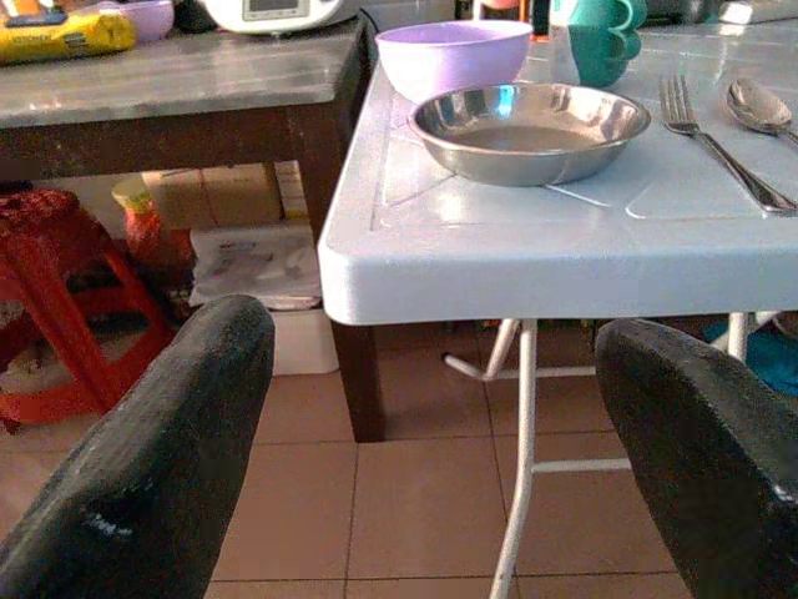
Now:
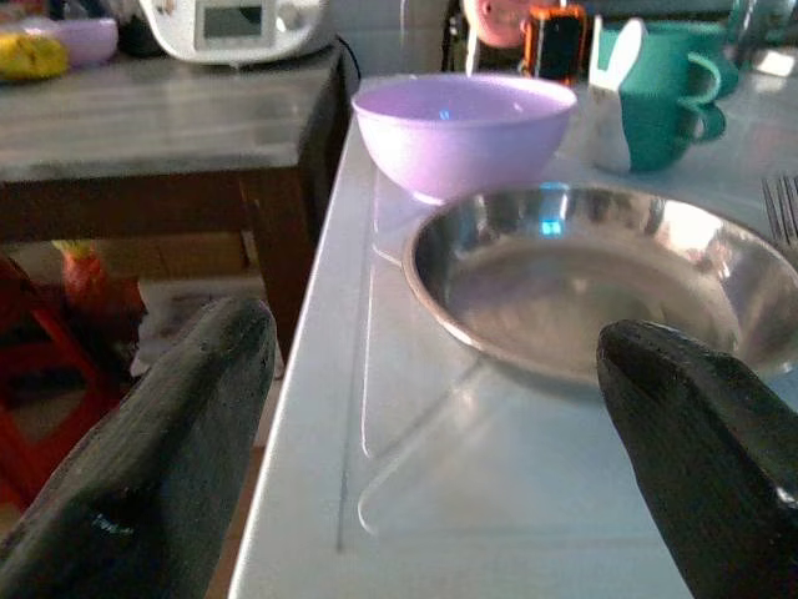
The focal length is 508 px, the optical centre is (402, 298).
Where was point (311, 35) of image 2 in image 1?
[339, 6]
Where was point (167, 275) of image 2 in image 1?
[215, 226]
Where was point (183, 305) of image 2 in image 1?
[231, 250]
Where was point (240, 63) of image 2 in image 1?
[279, 31]
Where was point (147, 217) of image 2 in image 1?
[217, 148]
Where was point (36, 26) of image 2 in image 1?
[108, 8]
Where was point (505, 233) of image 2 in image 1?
[475, 116]
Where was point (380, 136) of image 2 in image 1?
[394, 58]
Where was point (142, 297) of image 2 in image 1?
[194, 247]
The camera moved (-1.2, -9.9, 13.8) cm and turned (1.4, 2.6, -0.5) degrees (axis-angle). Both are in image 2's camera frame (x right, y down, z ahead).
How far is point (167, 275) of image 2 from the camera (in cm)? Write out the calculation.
In image 1: (215, 226)
Lens distortion: small
Corrected for the turn = (215, 226) rotated by (-1.4, -2.6, 0.5) degrees = (190, 236)
Disparity in y = 236 - 275 = -39 px
Pixels from centre = 236 - 298 = -62 px
Depth = (focal length * move down - pixels from centre * move ahead) / disparity = (508 * (-9.9) - (-62) * 13.8) / (-39) = (-5029.2 - (-855.6)) / (-39) = -4173.6 / (-39) = 107.0 cm
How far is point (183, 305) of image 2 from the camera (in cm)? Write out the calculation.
In image 1: (231, 250)
Lens distortion: small
Corrected for the turn = (231, 250) rotated by (-1.4, -2.6, 0.5) degrees = (206, 260)
Disparity in y = 260 - 305 = -45 px
Pixels from centre = 260 - 298 = -38 px
Depth = (focal length * move down - pixels from centre * move ahead) / disparity = (508 * (-9.9) - (-38) * 13.8) / (-45) = (-5029.2 - (-524.4)) / (-45) = -4504.8 / (-45) = 100.1 cm
